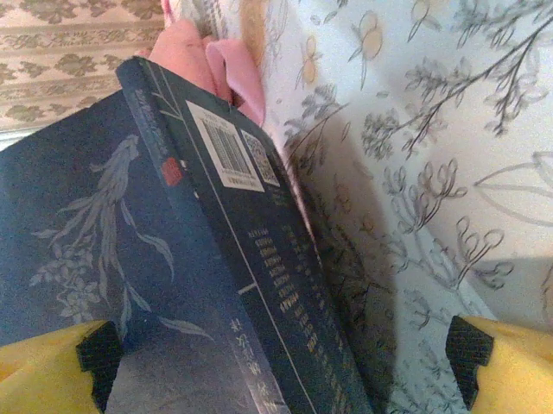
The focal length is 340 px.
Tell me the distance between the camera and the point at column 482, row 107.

Close to 8.5 centimetres.

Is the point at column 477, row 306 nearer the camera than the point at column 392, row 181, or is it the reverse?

I'd say the point at column 477, row 306.

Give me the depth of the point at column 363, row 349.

I'd estimate 17.7 centimetres.

